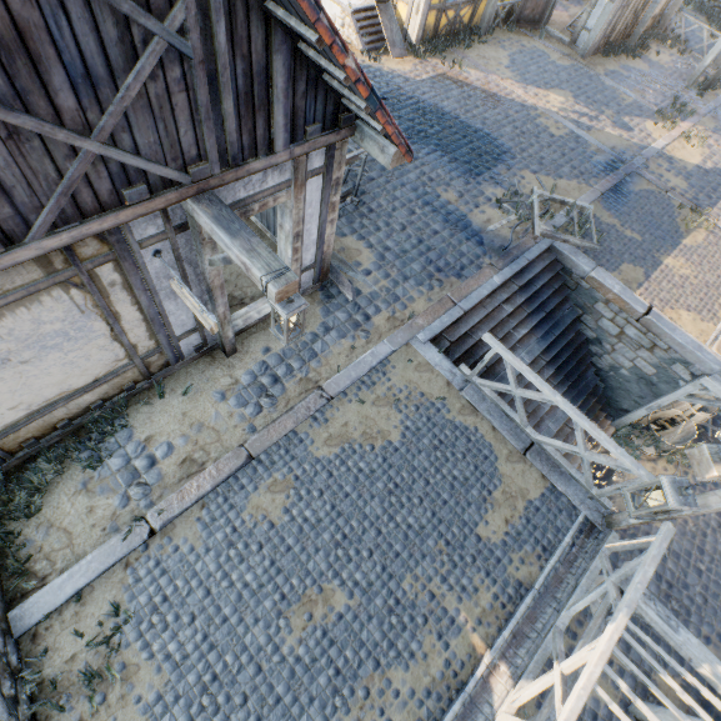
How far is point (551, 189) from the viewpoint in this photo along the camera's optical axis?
9.46 m

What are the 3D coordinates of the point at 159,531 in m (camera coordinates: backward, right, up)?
(-4.95, -2.49, -2.12)

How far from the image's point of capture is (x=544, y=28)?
48.8 ft

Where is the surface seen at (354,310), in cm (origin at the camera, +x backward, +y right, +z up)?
(-714, -11, 89)

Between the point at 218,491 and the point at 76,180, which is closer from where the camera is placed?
the point at 76,180

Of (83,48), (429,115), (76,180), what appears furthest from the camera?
(429,115)

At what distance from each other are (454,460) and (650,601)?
333 cm

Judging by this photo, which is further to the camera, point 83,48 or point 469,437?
point 469,437

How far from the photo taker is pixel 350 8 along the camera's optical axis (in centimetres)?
1152

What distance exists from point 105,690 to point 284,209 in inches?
229

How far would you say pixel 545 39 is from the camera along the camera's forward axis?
1481cm

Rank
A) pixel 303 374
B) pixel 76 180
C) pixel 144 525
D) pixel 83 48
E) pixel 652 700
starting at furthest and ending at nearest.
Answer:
1. pixel 652 700
2. pixel 303 374
3. pixel 144 525
4. pixel 76 180
5. pixel 83 48

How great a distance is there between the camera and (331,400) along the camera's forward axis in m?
6.21

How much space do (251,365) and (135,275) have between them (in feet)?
7.71

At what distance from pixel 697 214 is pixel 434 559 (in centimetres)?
1158

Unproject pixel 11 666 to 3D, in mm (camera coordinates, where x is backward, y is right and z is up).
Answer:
(-3984, -3467, -3046)

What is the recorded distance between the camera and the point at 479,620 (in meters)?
5.06

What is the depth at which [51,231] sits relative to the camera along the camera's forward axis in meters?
3.11

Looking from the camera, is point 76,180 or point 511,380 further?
point 511,380

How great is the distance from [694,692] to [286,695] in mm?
8762

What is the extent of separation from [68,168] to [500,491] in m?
6.16

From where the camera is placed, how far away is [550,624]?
5084 millimetres

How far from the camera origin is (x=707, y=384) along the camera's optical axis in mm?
8224
